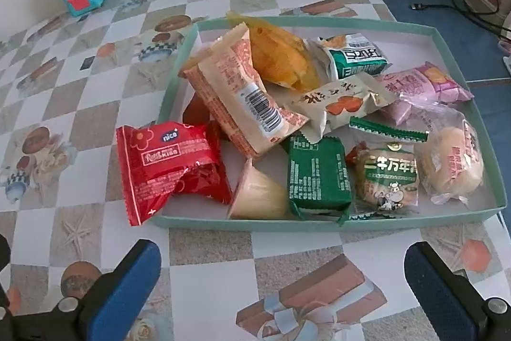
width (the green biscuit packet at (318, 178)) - 0.041 m
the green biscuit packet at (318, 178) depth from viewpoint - 0.194 m
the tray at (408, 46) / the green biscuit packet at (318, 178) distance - 0.234 m
